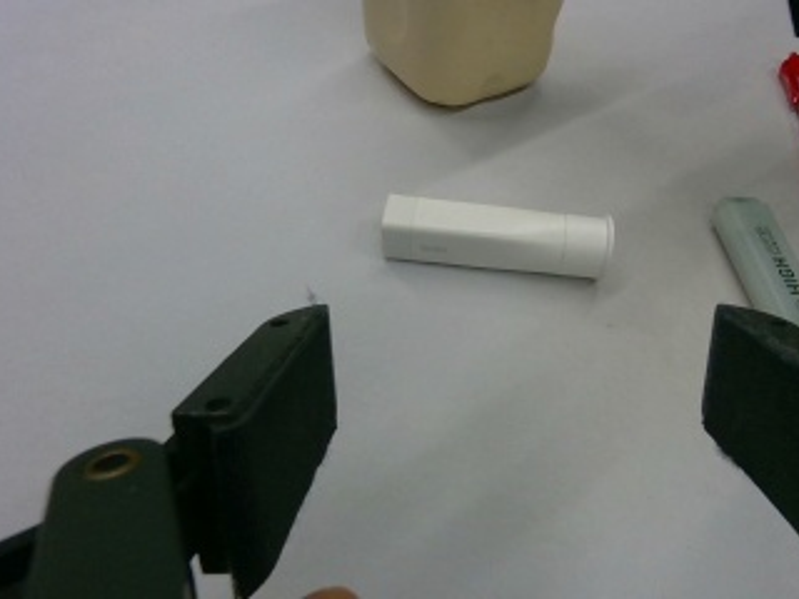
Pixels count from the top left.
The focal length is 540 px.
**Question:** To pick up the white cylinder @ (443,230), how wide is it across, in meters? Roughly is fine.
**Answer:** About 0.02 meters.

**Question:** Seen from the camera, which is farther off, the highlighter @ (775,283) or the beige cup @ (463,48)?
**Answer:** The beige cup.

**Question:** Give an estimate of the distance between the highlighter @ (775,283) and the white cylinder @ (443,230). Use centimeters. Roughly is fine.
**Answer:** About 13 centimeters.

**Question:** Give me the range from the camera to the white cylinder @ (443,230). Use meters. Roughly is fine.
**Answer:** About 0.21 meters.

